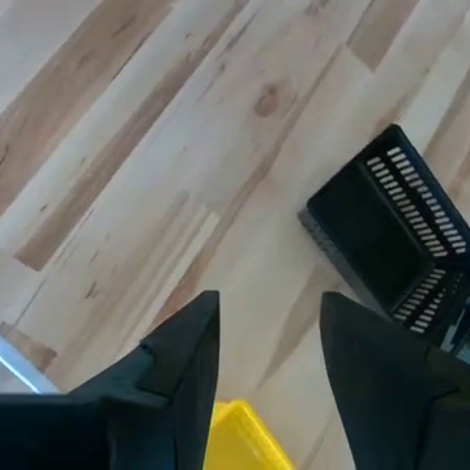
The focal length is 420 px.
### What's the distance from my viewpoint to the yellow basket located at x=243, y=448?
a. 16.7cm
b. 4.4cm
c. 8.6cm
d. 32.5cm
d.

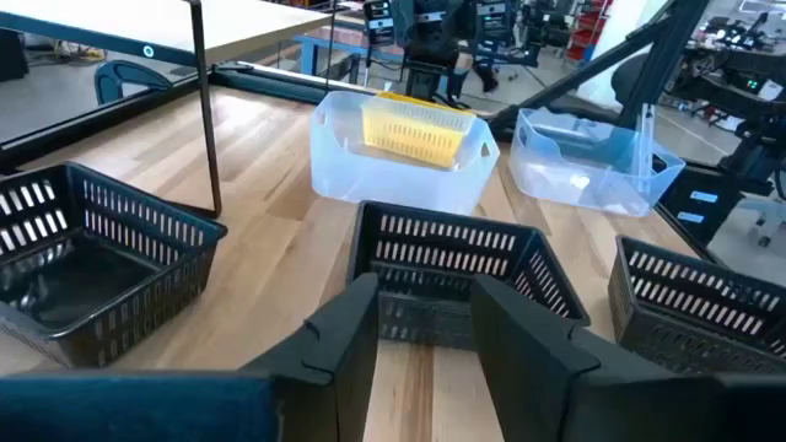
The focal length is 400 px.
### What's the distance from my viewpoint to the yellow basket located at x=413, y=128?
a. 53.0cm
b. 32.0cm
a.

